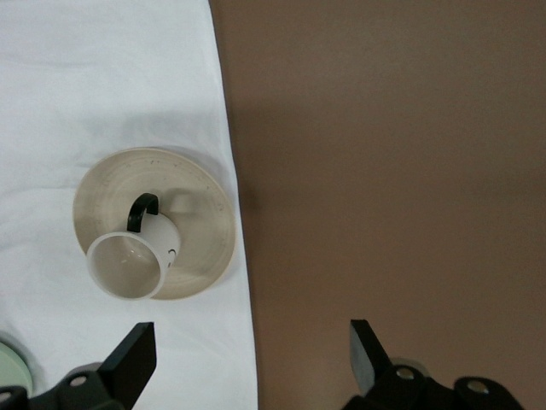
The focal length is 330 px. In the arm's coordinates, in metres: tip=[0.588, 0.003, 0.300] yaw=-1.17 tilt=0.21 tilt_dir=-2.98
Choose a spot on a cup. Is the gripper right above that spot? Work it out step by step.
Cup: at (130, 260)
Where the gripper would land: (276, 179)
Gap right in the picture ≈ -0.205 m
Gap up in the picture ≈ -0.110 m
Picture right, in the arm's axes = (cos(yaw), sin(yaw)) = (cos(-1.17), sin(-1.17)) = (0.390, -0.921)
Picture up, in the arm's axes = (-sin(yaw), cos(yaw)) = (0.921, 0.390)
Move = gap right × picture right + gap up × picture up = -0.205 × (0.390, -0.921) + (-0.110) × (0.921, 0.390) = (-0.181, 0.146) m
Target = tip + move = (0.588, 0.003) + (-0.181, 0.146) = (0.407, 0.149) m
Length of the move = √((-0.181)² + 0.146²) = 0.233 m
Lined up (within 0.02 m)? 0.233 ≥ 0.02, so no
